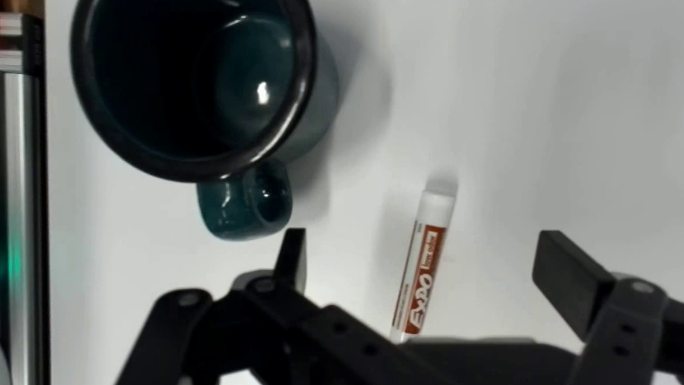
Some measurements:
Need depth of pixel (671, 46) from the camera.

Around 22.6 centimetres

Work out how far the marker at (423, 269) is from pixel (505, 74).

Around 11.8 centimetres

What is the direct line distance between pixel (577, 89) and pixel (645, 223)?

Around 8.2 centimetres

